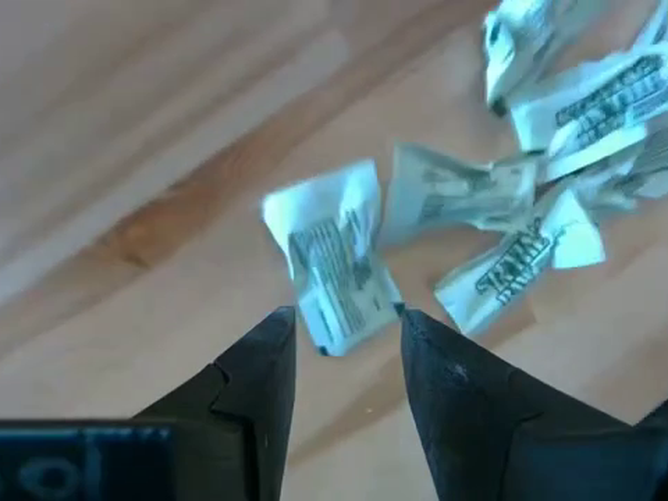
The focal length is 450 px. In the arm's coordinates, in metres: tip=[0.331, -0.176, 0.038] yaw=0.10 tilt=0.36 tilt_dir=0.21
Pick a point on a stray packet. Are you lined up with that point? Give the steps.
Stray packet: at (320, 213)
Spot straight below the gripper: (311, 288)
Error right in the image ≈ 0.003 m
Error up in the image ≈ 0.024 m
Image right, in the arm's axes = (cos(yaw), sin(yaw)) = (cos(0.10), sin(0.10)) = (0.995, 0.100)
Image up, in the arm's axes = (-sin(yaw), cos(yaw)) = (-0.100, 0.995)
Move = error right × image right + error up × image up = 0.003 × (0.995, 0.100) + 0.024 × (-0.100, 0.995) = (0.001, 0.024) m
New position = tip + move = (0.331, -0.176) + (0.001, 0.024) = (0.332, -0.152) m
Length of the move = √(0.001² + 0.024²) = 0.024 m
Lined up (within 0.02 m)? 0.024 ≥ 0.02, so no
